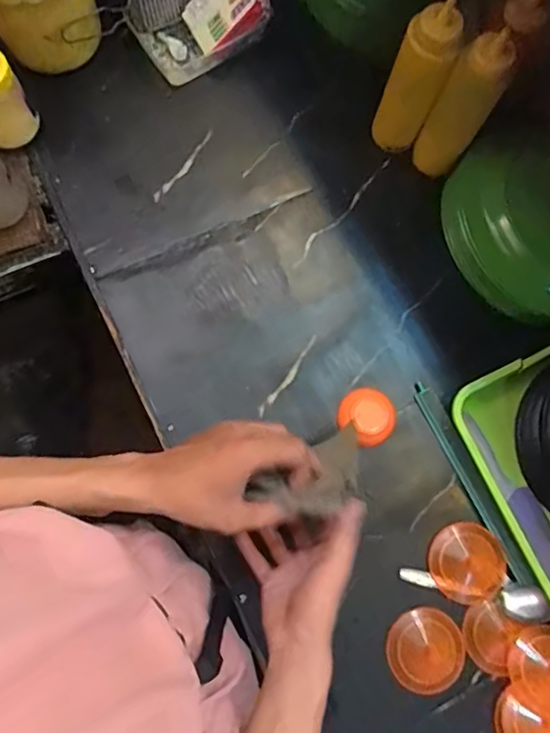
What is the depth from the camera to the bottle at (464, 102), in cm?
62.2
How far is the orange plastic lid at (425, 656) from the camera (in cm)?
59.3
